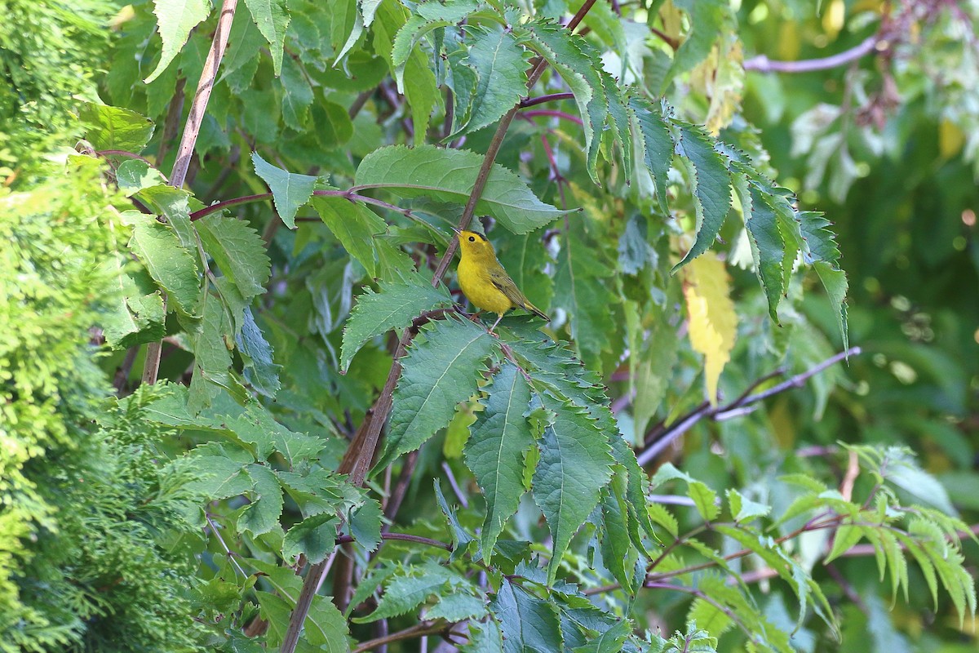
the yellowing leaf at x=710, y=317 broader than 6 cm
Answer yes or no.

No

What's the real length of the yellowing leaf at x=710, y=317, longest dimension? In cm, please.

12.5 cm

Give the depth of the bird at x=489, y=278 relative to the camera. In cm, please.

114.2 cm

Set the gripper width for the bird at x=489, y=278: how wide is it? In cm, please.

3.8 cm

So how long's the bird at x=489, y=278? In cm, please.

10.7 cm

